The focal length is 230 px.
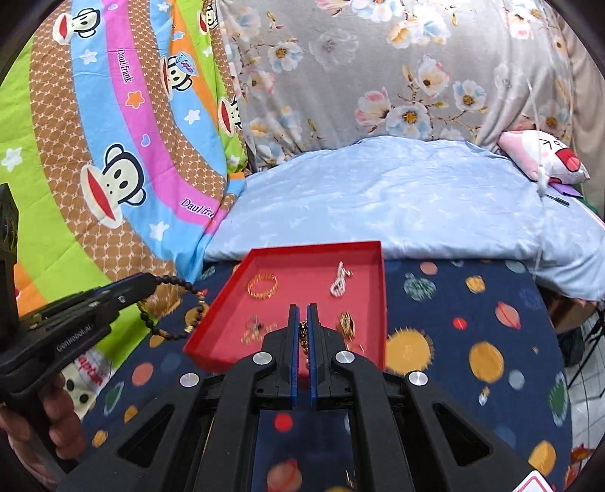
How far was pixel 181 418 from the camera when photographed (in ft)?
0.157

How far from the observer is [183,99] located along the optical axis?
0.643 metres

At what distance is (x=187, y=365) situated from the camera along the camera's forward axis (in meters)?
0.291

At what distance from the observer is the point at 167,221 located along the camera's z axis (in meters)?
0.544

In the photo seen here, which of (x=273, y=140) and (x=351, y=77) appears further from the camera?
(x=273, y=140)

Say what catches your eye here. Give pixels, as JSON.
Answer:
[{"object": "red tray", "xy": [378, 287]}, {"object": "gold chain", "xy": [303, 333]}, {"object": "gold bangle", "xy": [262, 285]}]

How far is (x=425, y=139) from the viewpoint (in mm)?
904

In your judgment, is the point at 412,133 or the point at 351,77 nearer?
the point at 351,77

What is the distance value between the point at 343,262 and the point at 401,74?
0.910 meters

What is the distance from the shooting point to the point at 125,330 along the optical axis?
327 millimetres

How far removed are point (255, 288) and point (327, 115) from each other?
0.925 m

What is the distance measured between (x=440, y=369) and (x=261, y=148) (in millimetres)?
1213

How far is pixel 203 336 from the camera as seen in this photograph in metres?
0.297

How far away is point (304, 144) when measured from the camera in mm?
1102

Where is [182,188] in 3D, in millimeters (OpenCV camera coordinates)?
(-369, -203, 624)

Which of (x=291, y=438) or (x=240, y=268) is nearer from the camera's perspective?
(x=291, y=438)

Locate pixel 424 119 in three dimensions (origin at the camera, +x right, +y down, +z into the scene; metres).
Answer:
(0.549, -0.615, 0.835)
